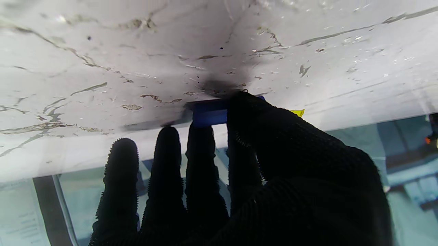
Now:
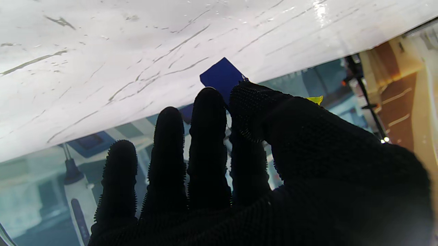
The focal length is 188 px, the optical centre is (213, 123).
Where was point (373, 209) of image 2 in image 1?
on the gripper
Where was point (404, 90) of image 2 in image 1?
out of view
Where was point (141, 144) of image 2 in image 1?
hidden
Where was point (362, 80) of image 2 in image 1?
out of view
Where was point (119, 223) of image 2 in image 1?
on the gripper
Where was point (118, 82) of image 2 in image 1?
hidden
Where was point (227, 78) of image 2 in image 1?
moved
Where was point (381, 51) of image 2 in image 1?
out of view
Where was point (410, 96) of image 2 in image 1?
out of view
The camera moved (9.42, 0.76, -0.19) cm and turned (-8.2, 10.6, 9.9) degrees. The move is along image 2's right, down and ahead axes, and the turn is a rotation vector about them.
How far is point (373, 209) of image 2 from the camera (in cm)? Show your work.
Match in image 1: it moves with the camera, so can't triangulate
Estimated depth ≈ 4.3 cm
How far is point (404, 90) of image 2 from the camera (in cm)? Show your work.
Match in image 1: out of view, so can't triangulate
Estimated depth ≈ 107.1 cm
